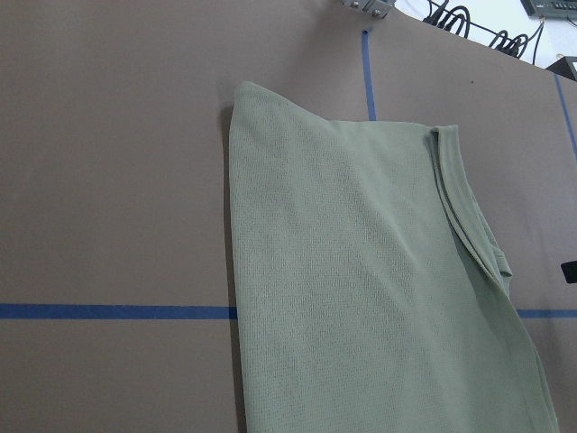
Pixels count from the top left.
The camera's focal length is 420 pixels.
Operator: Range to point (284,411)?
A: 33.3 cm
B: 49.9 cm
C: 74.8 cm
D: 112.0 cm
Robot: A: 33.3 cm
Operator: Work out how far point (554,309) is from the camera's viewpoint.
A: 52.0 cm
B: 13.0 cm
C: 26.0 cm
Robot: A: 52.0 cm
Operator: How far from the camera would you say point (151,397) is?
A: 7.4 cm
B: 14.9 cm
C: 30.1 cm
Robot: C: 30.1 cm
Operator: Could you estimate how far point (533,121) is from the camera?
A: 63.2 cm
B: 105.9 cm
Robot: A: 63.2 cm
